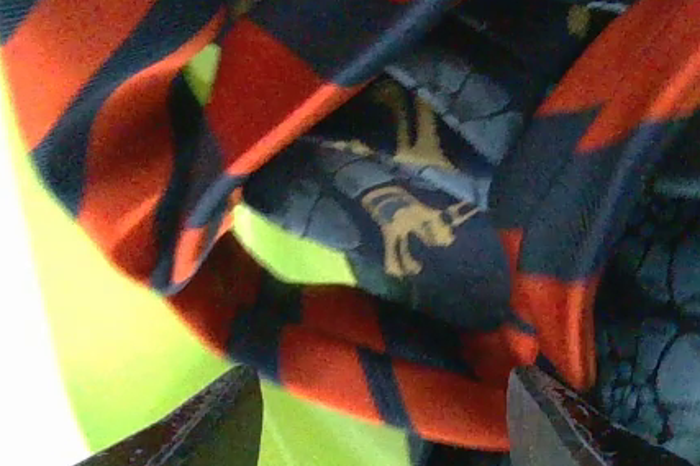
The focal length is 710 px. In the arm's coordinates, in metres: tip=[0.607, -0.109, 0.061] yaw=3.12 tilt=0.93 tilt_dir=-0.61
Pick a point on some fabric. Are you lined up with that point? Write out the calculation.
Fabric: at (661, 130)
Going straight down, the gripper lands at: (466, 339)
Error right in the image: about 0.050 m
Error up in the image: about 0.058 m
Image right, in the arm's axes = (cos(yaw), sin(yaw)) = (cos(3.12), sin(3.12)) = (-1.000, 0.022)
Image up, in the arm's axes = (-sin(yaw), cos(yaw)) = (-0.022, -1.000)
Move = error right * image right + error up * image up = 0.050 * (-1.000, 0.022) + 0.058 * (-0.022, -1.000) = (-0.051, -0.057) m
New position = tip + move = (0.607, -0.109) + (-0.051, -0.057) = (0.556, -0.166) m
Length of the move = sqrt((-0.051)^2 + (-0.057)^2) = 0.076 m
Lined up (within 0.02 m)? 0.076 >= 0.02, so no
